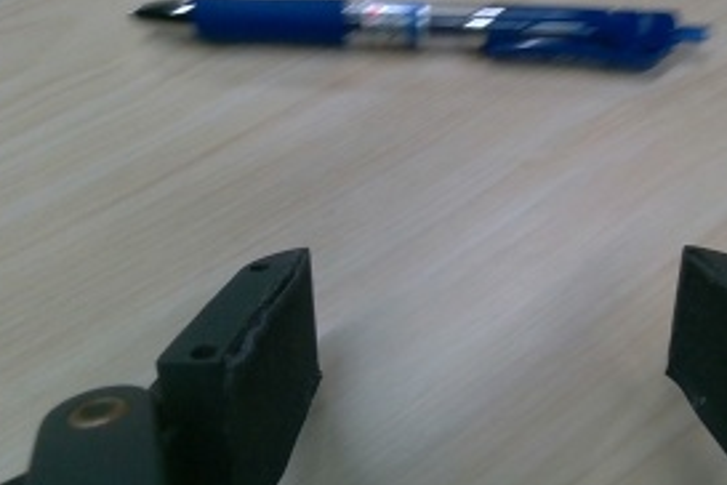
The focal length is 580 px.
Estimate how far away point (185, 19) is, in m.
0.147
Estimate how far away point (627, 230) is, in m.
0.135
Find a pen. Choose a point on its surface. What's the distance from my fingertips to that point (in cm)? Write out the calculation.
Where the fingertips would meet: pixel (488, 289), depth ~ 11.4 cm
Pen: pixel (621, 38), depth ~ 14.9 cm
Forward = object depth - fingertip depth = 14.9 - 11.4 = 3.5 cm
Right of the fingertips ~ 3.8 cm
Down from the fingertips ~ -6.2 cm
Straight-line distance = sqrt(forward**2 + right**2 + down**2) = sqrt(3.5**2 + 3.8**2 + (-6.2)**2) = 8.1 cm
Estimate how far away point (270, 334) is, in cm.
7.6
